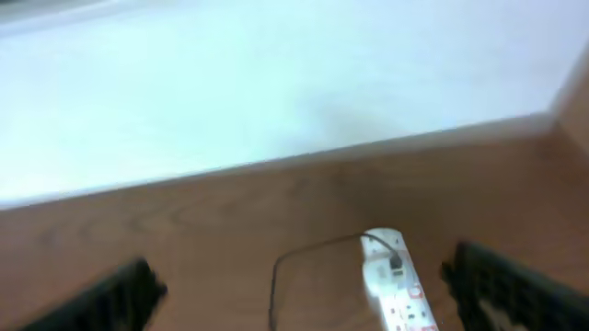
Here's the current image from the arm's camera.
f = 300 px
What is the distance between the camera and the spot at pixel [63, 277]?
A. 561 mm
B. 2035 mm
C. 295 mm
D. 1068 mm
A
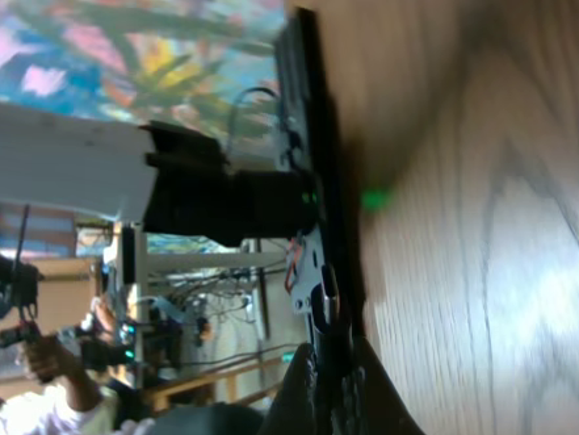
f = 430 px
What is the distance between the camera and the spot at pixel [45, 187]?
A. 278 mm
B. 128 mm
A
